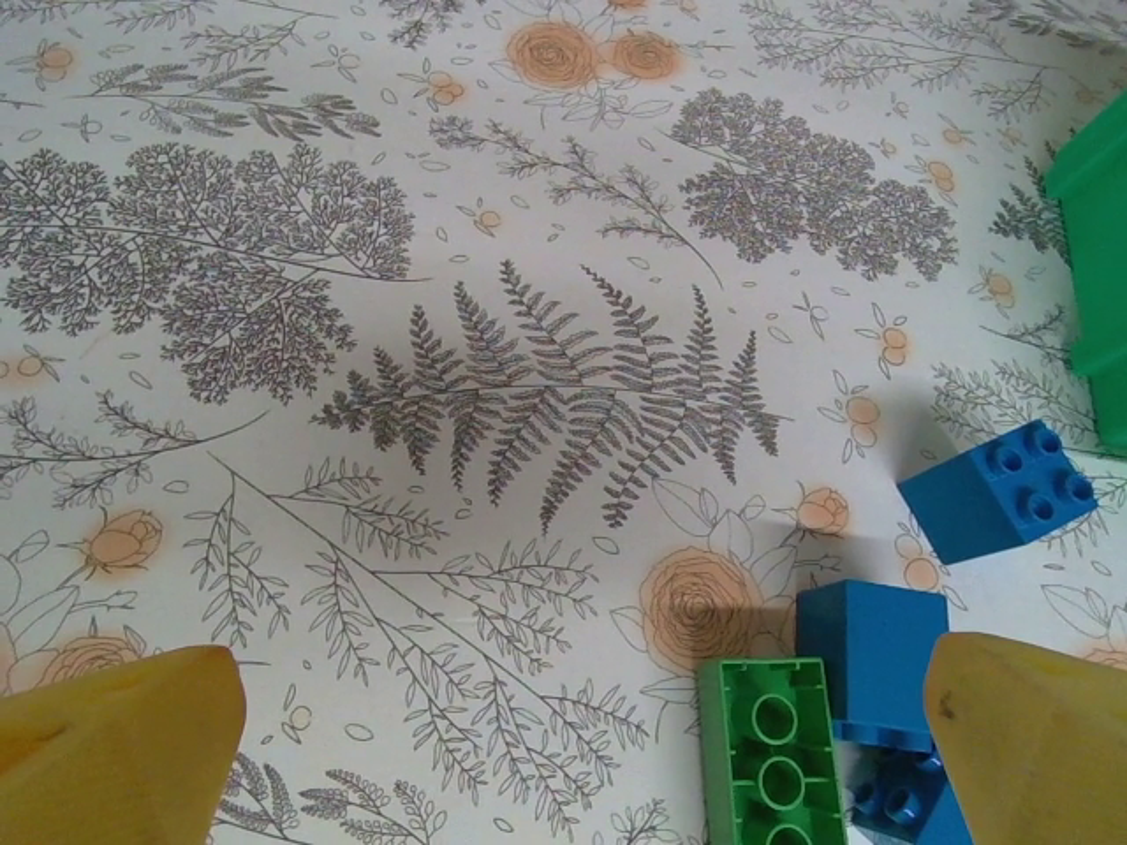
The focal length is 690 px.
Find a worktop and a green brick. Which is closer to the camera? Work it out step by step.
Worktop: at (353, 264), depth ≈ 24.5 cm
Green brick: at (770, 757), depth ≈ 18.6 cm
Comparison: 18.6 < 24.5
Answer: green brick
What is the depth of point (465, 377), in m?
0.23
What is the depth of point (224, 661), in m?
0.09
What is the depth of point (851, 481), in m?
0.24
